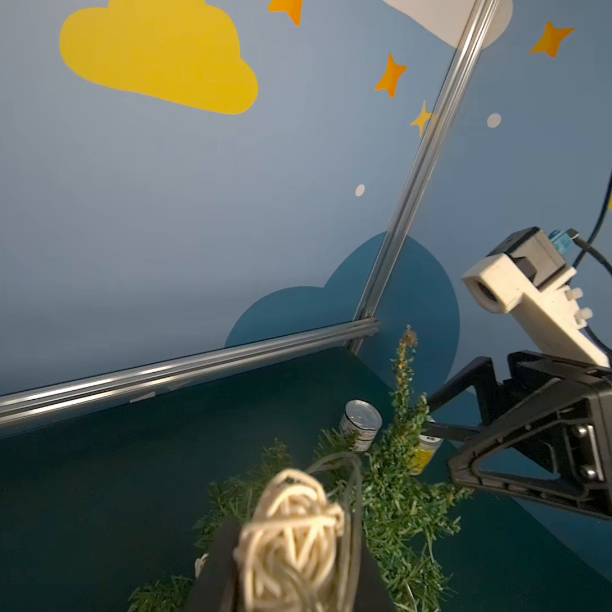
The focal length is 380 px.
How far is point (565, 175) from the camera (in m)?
0.64
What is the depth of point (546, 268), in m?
0.22
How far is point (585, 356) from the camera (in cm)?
22.1
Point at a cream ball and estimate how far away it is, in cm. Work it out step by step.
Location: (292, 539)
Opposite edges: (240, 532), (362, 532)
Apparent size = 362 - 240 = 122 px
Actual size: about 2.7 cm
Distance from the camera = focal length * actual size / apparent size = 380 * 2.7 / 122 = 8.4 cm
